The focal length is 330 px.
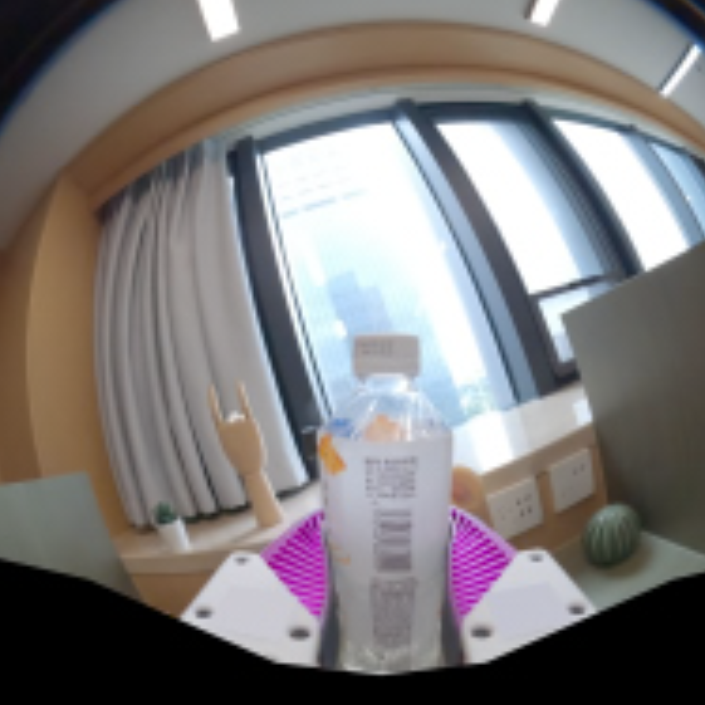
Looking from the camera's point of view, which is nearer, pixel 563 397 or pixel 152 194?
pixel 563 397

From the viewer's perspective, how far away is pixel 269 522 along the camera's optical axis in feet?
1.761

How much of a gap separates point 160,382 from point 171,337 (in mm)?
130

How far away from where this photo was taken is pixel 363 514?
0.101 m

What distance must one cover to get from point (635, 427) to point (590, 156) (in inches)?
62.23

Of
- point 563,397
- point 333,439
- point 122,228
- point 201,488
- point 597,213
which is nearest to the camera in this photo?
point 333,439

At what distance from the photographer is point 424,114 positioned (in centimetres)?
118.7

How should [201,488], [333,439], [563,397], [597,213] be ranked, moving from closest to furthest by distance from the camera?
[333,439], [201,488], [563,397], [597,213]

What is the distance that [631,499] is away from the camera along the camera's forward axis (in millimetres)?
341

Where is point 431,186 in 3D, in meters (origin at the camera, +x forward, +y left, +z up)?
(1.241, -0.317, 0.708)

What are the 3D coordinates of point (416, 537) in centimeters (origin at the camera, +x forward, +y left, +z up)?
(10.0, -2.1, -6.4)

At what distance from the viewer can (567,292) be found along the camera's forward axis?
1042 millimetres

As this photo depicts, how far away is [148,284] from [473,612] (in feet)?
3.574

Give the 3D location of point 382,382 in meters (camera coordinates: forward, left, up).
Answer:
(0.119, -0.011, -0.011)

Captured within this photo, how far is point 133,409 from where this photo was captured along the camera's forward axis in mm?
751

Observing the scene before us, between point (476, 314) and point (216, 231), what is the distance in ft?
3.167

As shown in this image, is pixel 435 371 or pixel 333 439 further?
pixel 435 371

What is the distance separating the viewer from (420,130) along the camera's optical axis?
1.159 m

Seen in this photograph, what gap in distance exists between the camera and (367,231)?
1217 mm

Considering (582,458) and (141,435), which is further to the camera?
(141,435)

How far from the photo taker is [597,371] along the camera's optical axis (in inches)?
15.84

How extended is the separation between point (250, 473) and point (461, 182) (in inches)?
47.11

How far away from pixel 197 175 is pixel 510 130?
1.497m
